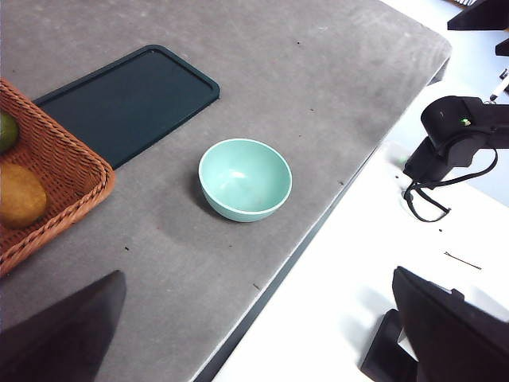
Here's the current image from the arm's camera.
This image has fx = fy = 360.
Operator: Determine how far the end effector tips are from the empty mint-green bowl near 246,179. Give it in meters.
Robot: 0.398 m.
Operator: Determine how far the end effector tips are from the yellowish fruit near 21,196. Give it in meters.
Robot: 0.356 m.
